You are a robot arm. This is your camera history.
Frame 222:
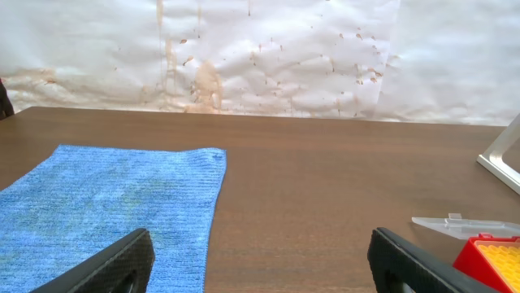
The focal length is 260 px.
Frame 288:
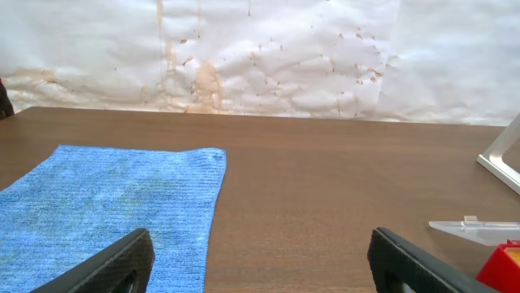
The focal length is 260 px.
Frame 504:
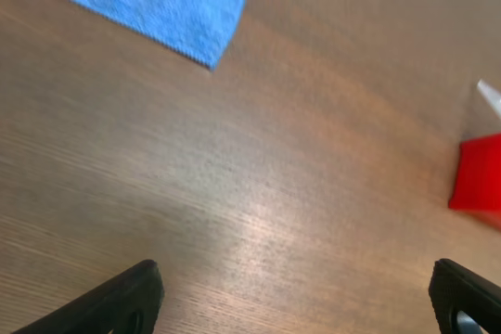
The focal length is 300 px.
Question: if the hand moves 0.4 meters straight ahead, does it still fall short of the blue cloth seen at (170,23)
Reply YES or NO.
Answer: NO

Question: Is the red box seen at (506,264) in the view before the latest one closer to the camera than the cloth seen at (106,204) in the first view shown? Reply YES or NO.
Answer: YES

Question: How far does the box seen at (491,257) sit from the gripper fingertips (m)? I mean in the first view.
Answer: 0.255 meters

